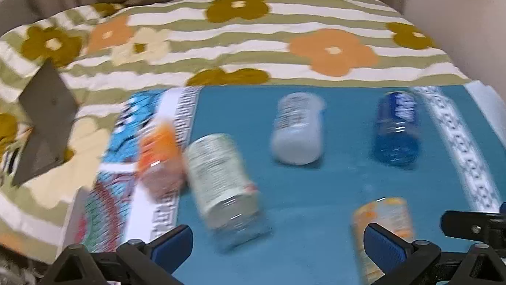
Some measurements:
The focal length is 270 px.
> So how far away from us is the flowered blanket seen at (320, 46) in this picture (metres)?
The camera is separated from the flowered blanket seen at (320, 46) by 0.821 metres.
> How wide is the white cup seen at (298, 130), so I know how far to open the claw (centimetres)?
Width-wise, the white cup seen at (298, 130) comes in at 5.8 centimetres.
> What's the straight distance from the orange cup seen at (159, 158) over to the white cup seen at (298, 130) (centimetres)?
Measured point to point, the orange cup seen at (159, 158) and the white cup seen at (298, 130) are 15.4 centimetres apart.
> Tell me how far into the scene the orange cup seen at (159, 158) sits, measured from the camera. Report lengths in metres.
In this image, the depth of the orange cup seen at (159, 158) is roughly 0.274 metres.
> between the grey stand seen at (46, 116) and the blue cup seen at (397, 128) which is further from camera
Between the blue cup seen at (397, 128) and the grey stand seen at (46, 116), the one that lies farther from the camera is the grey stand.
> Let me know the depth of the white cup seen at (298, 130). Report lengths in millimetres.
Measured from the camera, the white cup seen at (298, 130) is 298 millimetres away.
